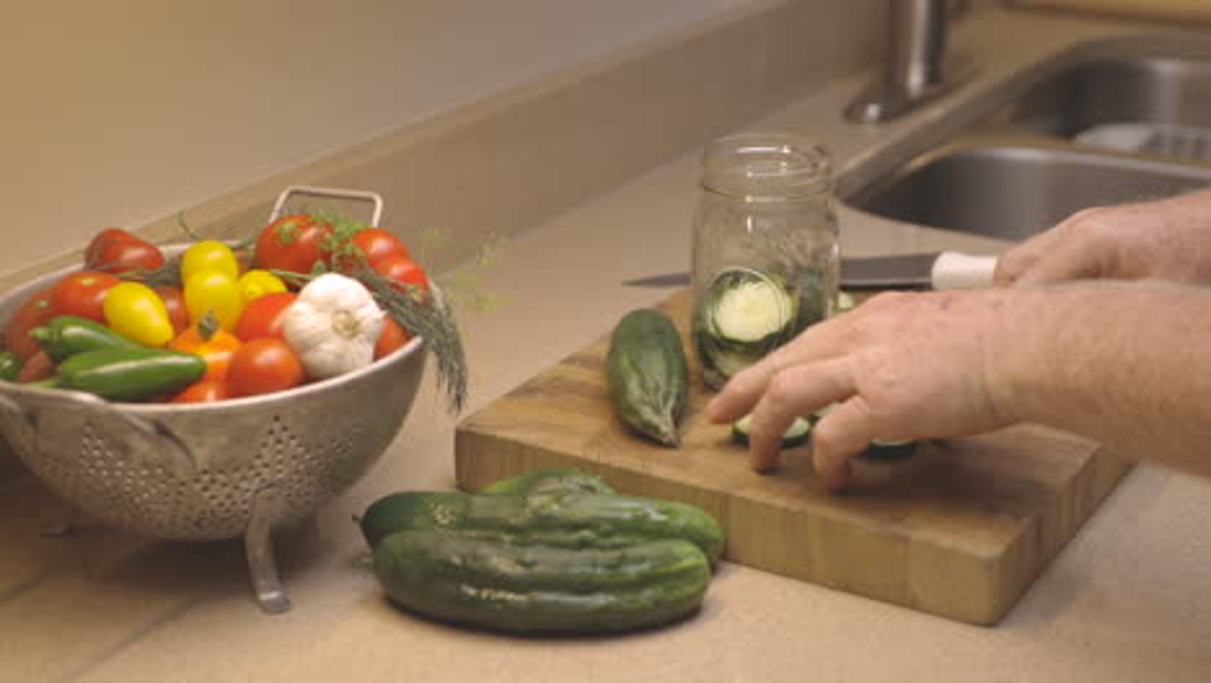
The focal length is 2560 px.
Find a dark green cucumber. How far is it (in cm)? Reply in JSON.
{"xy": [544, 518], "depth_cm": 140.6}
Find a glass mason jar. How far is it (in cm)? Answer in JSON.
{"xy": [762, 249], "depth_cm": 165.4}
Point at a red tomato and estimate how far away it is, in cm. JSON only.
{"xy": [122, 252], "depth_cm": 147.5}
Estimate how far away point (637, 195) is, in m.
2.148
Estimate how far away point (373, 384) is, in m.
1.392
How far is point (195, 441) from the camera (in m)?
1.343
